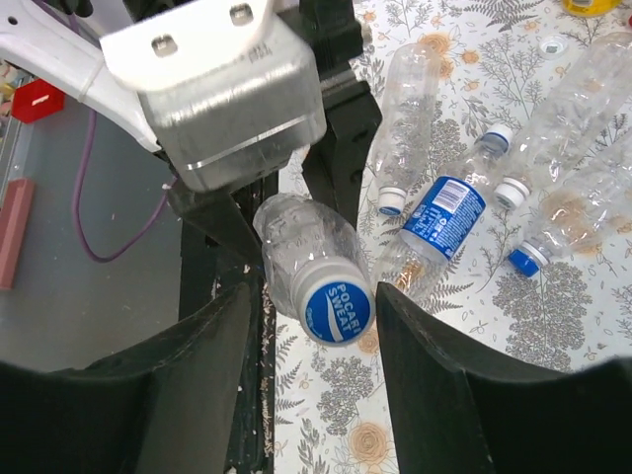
Is the white cap seen at (391, 197)'s center x pixel coordinate less than the blue cap seen at (520, 261)'s?
yes
Where should a text box go to avoid covering the blue cap seen at (520, 261), right or left?
left
A gripper heading camera-left to come level with the white cap seen at (391, 197) halts here. Which error is this, stopped short or overshot?
overshot
